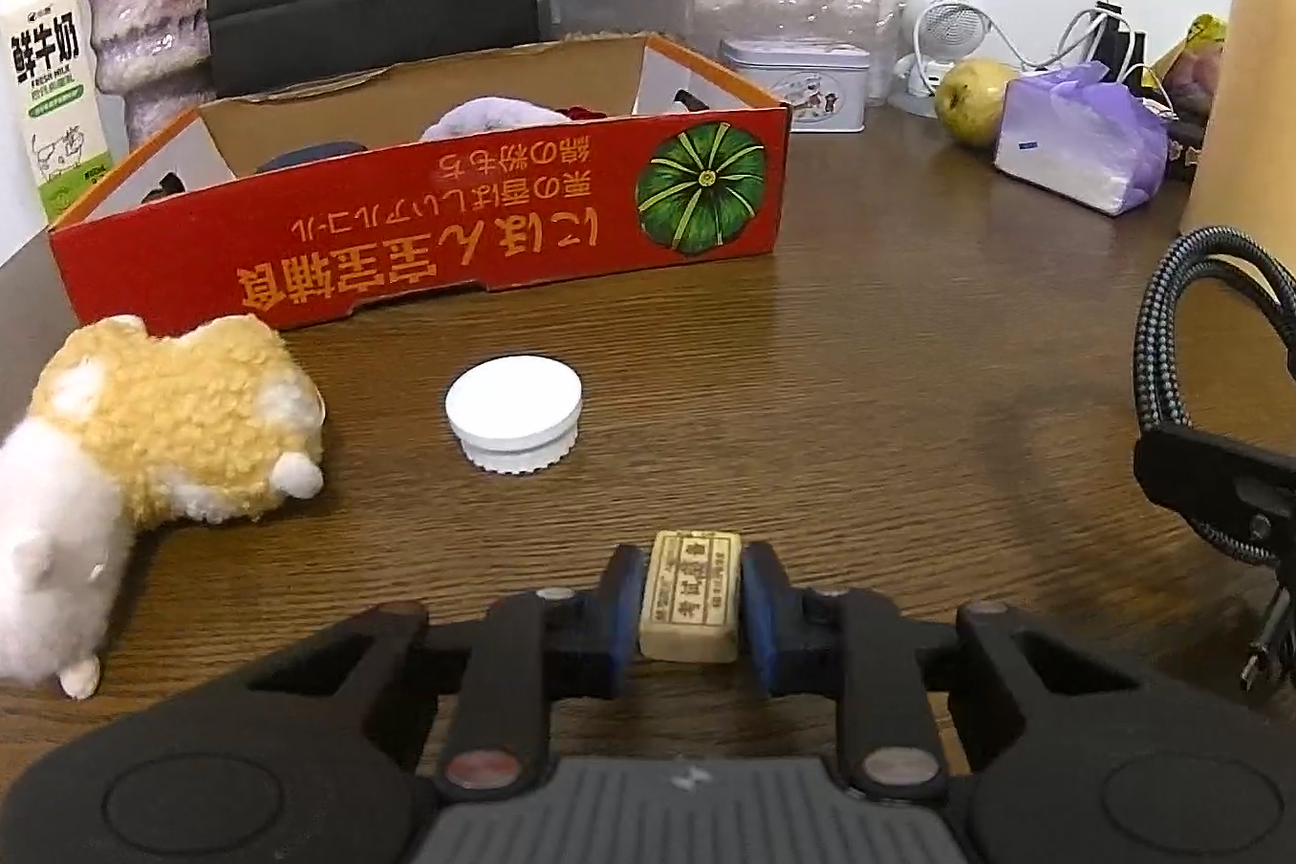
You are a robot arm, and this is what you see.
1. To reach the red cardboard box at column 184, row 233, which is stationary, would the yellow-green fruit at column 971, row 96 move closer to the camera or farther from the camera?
closer
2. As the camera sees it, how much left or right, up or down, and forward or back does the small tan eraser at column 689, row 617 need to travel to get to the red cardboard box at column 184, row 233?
left 19.8 centimetres, up 10.2 centimetres and forward 9.7 centimetres
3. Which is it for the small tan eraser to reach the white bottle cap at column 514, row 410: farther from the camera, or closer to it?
farther
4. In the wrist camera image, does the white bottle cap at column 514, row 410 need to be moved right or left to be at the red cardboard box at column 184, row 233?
left
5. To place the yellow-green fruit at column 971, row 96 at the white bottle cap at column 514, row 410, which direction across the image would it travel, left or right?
left
